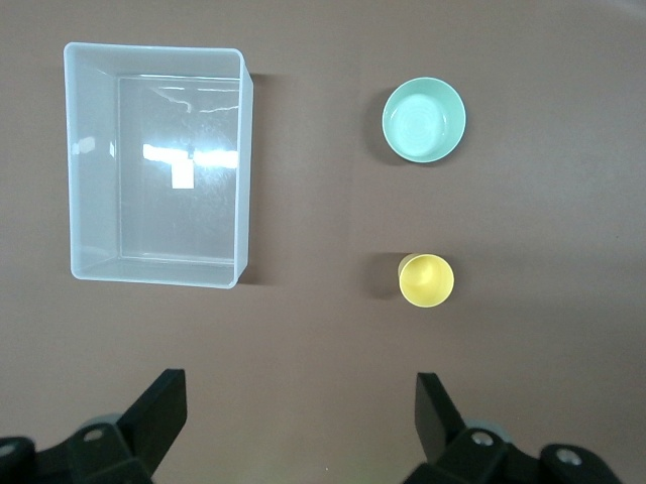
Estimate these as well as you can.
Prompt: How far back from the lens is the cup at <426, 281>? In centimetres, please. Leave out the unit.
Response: 60

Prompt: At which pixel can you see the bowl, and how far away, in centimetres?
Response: <424, 120>, 60 cm

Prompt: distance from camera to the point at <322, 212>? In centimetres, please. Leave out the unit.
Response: 63

